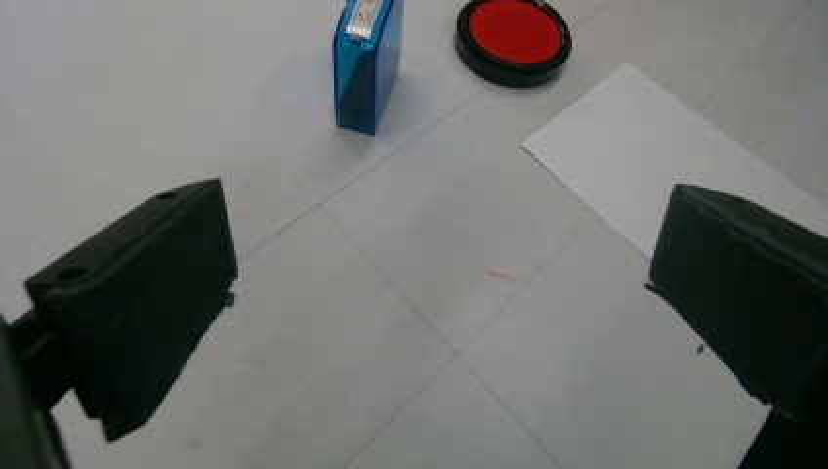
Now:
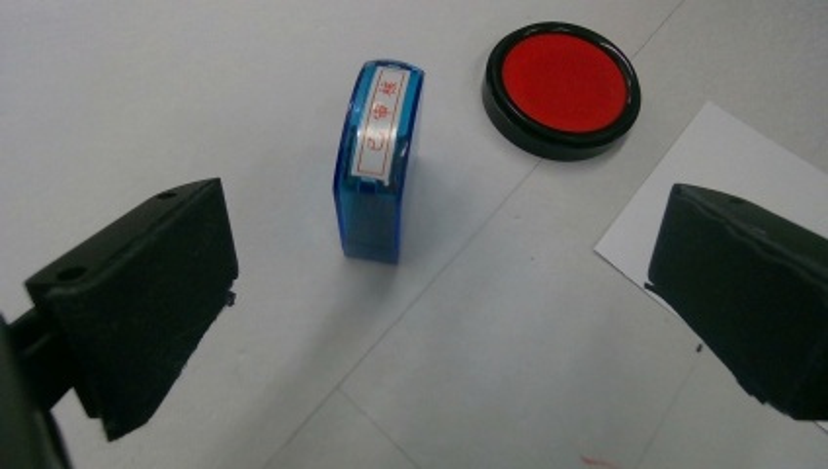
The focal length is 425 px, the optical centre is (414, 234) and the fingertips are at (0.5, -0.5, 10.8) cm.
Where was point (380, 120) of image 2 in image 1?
[368, 4]
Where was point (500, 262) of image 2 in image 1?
[450, 144]
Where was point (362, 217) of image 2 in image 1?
[351, 80]
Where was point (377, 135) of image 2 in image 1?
[365, 12]
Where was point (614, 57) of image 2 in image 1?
[554, 17]
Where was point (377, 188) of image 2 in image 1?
[363, 43]
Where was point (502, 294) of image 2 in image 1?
[449, 163]
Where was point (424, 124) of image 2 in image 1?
[406, 51]
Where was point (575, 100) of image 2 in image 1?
[520, 42]
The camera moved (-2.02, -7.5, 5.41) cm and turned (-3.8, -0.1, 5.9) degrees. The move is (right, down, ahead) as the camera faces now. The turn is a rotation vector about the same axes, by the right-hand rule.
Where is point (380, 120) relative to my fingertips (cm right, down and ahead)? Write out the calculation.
Match in image 1: (368, 4)
Lens distortion: small
With the camera's turn undone = (368, 4) rotated by (3.8, 0.1, -5.9) degrees = (341, -27)
Disparity in y = -27 - 120 = -147 px
Pixels from centre = -27 - 234 = -261 px
Depth = (focal length · move down - pixels from centre · move ahead) / disparity = (425 · (-7.5) - (-261) · 5.41) / (-147) = (-3187.5 - (-1412.01)) / (-147) = -1775.49 / (-147) = 12.1 cm
Right of the camera = (x - centre x) · depth / focal length = (380 - 414) · 12.1 / 425 = -1.0 cm
Down from the camera = (y - centre y) · depth / focal length = (120 - 234) · 12.1 / 425 = -3.2 cm
From the fingertips = (right, down, depth) - fingertips = (-1.0, -3.2, 12.1) - (0.5, -0.5, 10.8) = (-1.5, -2.7, 1.3) cm
Between the fingers? no
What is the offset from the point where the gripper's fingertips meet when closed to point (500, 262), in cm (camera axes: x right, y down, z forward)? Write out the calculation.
Match in image 1: (450, 144)
Lens distortion: small
With the camera's turn undone = (450, 144) rotated by (3.8, 0.1, -5.9) degrees = (440, 111)
Disparity in y = 111 - 262 = -151 px
Pixels from centre = 111 - 234 = -123 px
Depth = (focal length · move down - pixels from centre · move ahead) / disparity = (425 · (-7.5) - (-123) · 5.41) / (-151) = (-3187.5 - (-665.43)) / (-151) = -2522.07 / (-151) = 16.7 cm
Right of the camera = (x - centre x) · depth / focal length = (500 - 414) · 16.7 / 425 = 3.4 cm
Down from the camera = (y - centre y) · depth / focal length = (262 - 234) · 16.7 / 425 = 1.1 cm
From the fingertips = (right, down, depth) - fingertips = (3.4, 1.1, 16.7) - (0.5, -0.5, 10.8) = (2.9, 1.6, 5.9) cm
Between the fingers? no
